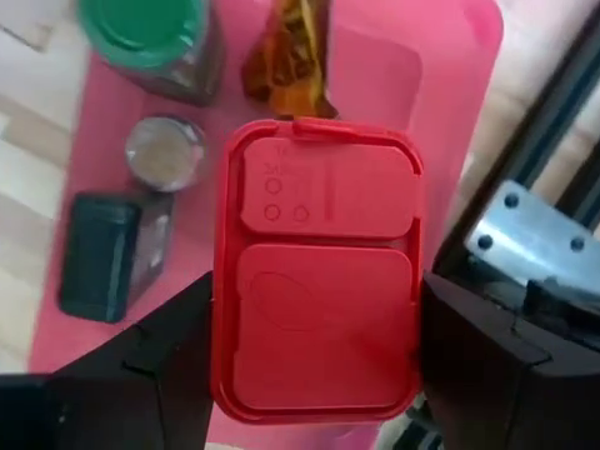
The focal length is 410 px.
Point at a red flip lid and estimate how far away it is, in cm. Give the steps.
Location: (318, 273)
Edges: (313, 421), (320, 120)
Span in pixels = sqrt((320 - 313)^2 + (421 - 120)^2) = 301 px
Actual span: about 6.3 cm
Depth = focal length * actual span / span in pixels = 410 * 6.3 / 301 = 8.6 cm
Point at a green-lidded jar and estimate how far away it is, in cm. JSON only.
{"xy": [154, 36], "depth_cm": 14.3}
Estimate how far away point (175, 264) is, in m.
0.260
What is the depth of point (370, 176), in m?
0.088
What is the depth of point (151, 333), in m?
0.071
